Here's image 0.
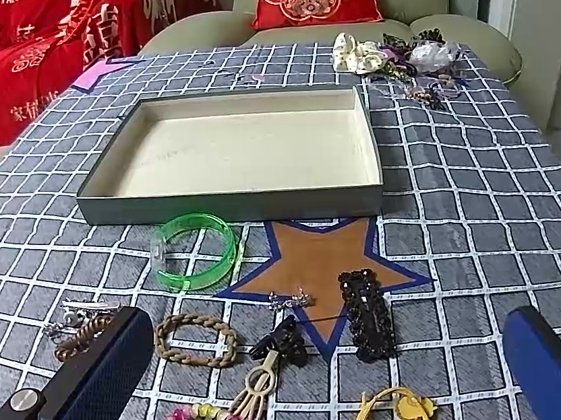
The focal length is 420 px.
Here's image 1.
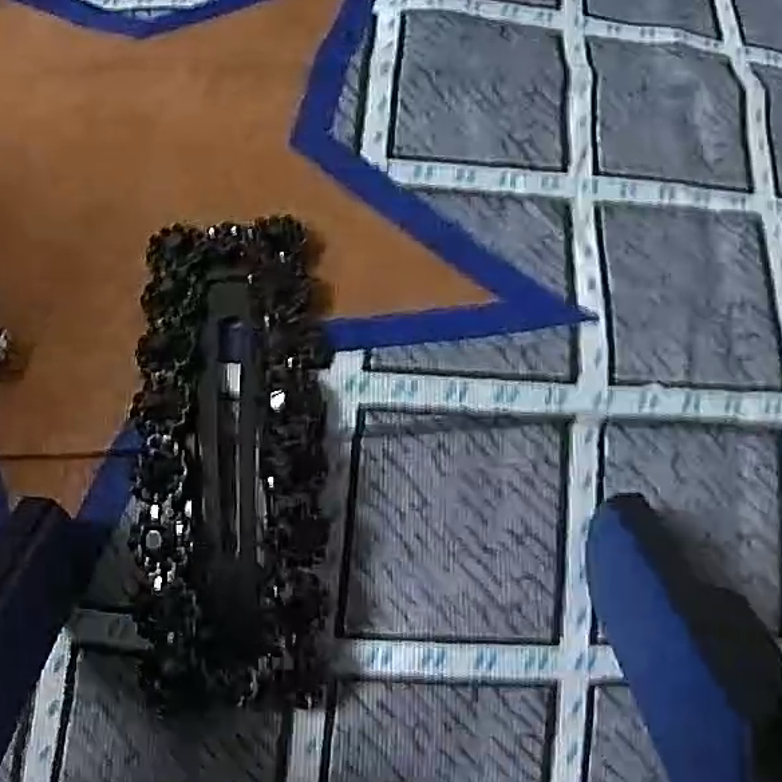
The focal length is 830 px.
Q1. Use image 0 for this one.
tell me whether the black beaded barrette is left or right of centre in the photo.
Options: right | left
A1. right

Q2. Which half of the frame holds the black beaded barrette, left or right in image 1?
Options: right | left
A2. left

